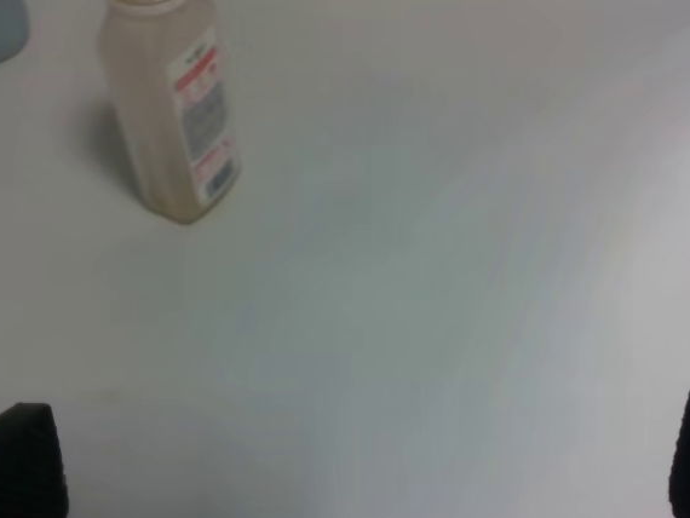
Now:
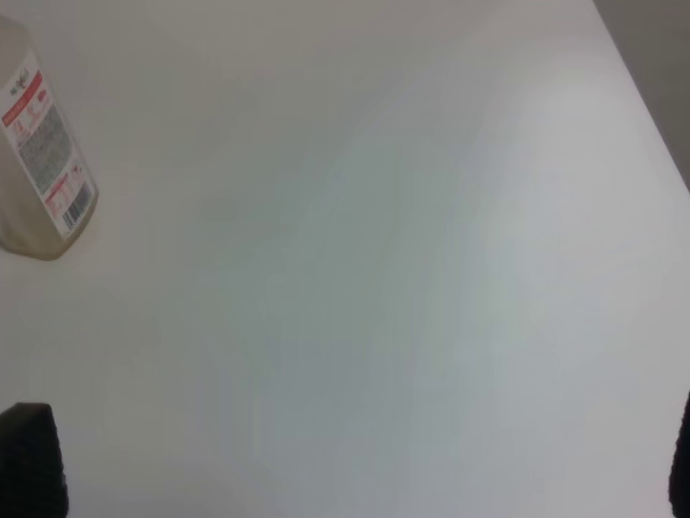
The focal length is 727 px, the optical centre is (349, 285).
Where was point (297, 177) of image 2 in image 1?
[430, 188]
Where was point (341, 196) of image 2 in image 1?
[471, 215]
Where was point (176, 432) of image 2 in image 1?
[271, 411]
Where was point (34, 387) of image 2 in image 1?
[149, 340]
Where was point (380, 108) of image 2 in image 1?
[526, 135]
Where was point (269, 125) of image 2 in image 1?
[412, 133]
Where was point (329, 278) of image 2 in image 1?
[445, 294]
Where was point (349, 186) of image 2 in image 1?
[480, 207]
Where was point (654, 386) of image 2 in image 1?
out of view
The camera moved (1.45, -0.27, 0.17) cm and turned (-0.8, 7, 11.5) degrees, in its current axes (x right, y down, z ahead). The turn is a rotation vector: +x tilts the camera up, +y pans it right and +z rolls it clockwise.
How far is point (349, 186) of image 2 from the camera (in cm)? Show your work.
Match in image 1: (480, 207)
Lens distortion: small
With the camera's turn undone = (480, 207) rotated by (0.8, -7, -11.5) degrees = (372, 182)
Shift in x = 372 - 349 = 23 px
Pixels from centre = 372 - 349 = 23 px
Depth = (focal length * move right - pixels from centre * move ahead) / shift = (727 * 1.45 - 23 * 0.17) / 23 = (1054.15 - 3.91) / 23 = 1050.24 / 23 = 45.7 cm
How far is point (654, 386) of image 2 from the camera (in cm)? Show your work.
Match in image 1: out of view, so can't triangulate
Depth by eye: about 37.4 cm
